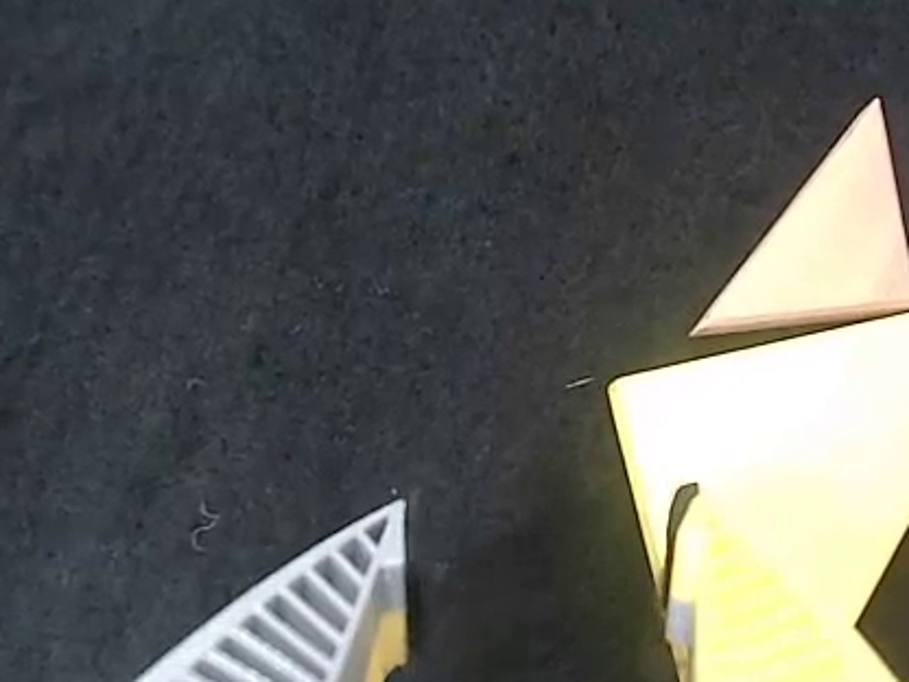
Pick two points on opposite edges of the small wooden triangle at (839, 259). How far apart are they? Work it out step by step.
Real size ≈ 2.5 cm
Edge pixels: (781, 214), (904, 309)
Size in the image = √((904 − 781)² + (309 − 214)²) = 155 px
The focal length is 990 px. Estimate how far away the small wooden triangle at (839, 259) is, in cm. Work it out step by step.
Depth = focal length × real size / size in the image = 990 × 2.5 / 155 = 16.0 cm
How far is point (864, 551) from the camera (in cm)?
14.8
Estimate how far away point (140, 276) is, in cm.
15.5
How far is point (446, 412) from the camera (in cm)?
15.3
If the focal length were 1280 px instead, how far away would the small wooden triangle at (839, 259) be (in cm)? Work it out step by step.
Depth = focal length × real size / size in the image = 1280 × 2.5 / 155 = 20.6 cm
